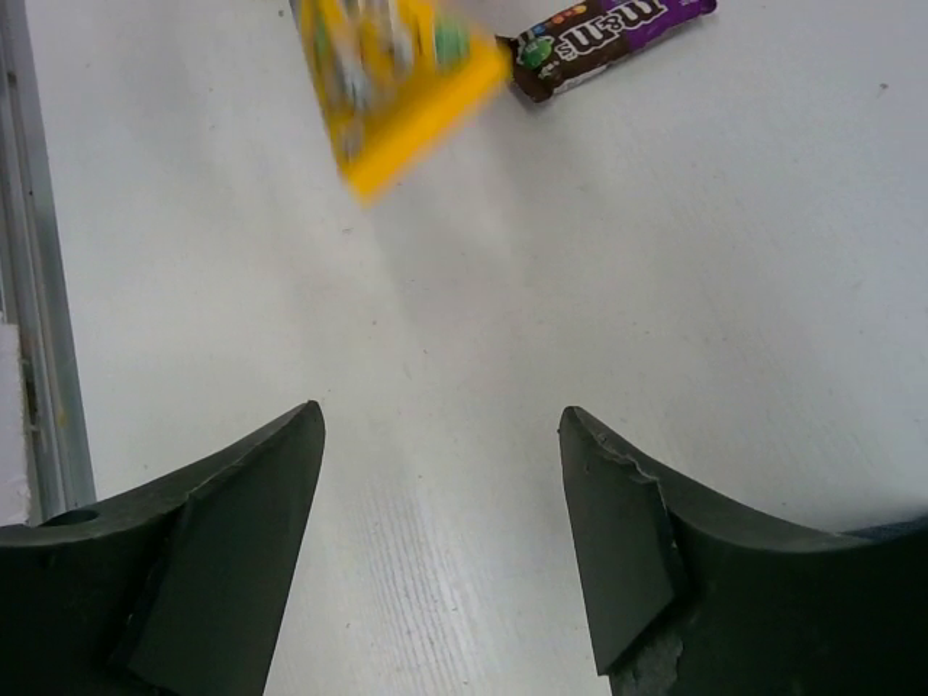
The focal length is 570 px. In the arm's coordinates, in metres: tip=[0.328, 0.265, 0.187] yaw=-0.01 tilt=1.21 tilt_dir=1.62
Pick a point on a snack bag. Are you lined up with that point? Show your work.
Snack bag: at (400, 68)
Spot straight below the gripper: (500, 483)
Gap right in the picture ≈ -0.014 m
Gap up in the picture ≈ 0.111 m
Picture right, in the arm's axes = (cos(yaw), sin(yaw)) = (cos(-0.01), sin(-0.01)) = (1.000, -0.010)
Picture up, in the arm's axes = (-sin(yaw), cos(yaw)) = (0.010, 1.000)
Move = gap right × picture right + gap up × picture up = -0.014 × (1.000, -0.010) + 0.111 × (0.010, 1.000) = (-0.013, 0.111) m
Goal = tip + move = (0.328, 0.265) + (-0.013, 0.111) = (0.315, 0.376) m
Length of the move = √((-0.013)² + 0.111²) = 0.112 m
Lined up (within 0.02 m)? 0.112 ≥ 0.02, so no
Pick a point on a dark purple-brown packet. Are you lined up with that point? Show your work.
Dark purple-brown packet: at (572, 47)
Spot straight below the gripper: (500, 483)
Gap right in the picture ≈ 0.050 m
Gap up in the picture ≈ 0.265 m
Picture right, in the arm's axes = (cos(yaw), sin(yaw)) = (cos(-0.01), sin(-0.01)) = (1.000, -0.010)
Picture up, in the arm's axes = (-sin(yaw), cos(yaw)) = (0.010, 1.000)
Move = gap right × picture right + gap up × picture up = 0.050 × (1.000, -0.010) + 0.265 × (0.010, 1.000) = (0.053, 0.265) m
Goal = tip + move = (0.328, 0.265) + (0.053, 0.265) = (0.381, 0.530) m
Length of the move = √(0.053² + 0.265²) = 0.270 m
Lined up (within 0.02 m)? 0.270 ≥ 0.02, so no
